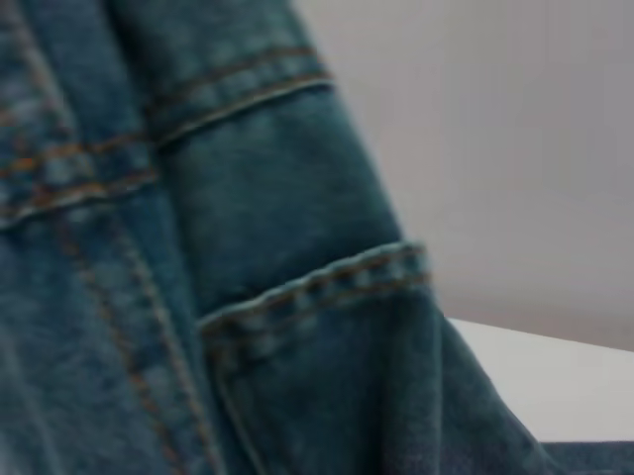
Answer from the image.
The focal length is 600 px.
[INFO] the spot at pixel (580, 92) camera distance (millimetres): 284
[INFO] range to the spot at pixel (536, 115) (millimetres): 297
[INFO] the spot at pixel (458, 295) distance from lens (millimetres): 359
[INFO] which nearer the spot at pixel (492, 289) or the spot at pixel (574, 378): spot at pixel (574, 378)
[INFO] measured depth of the spot at pixel (493, 211) (millimetres): 328
[INFO] est. distance the spot at pixel (468, 132) to the spot at pixel (458, 295) (millimetres): 100
[INFO] depth at the spot at pixel (468, 132) (millimetres): 316
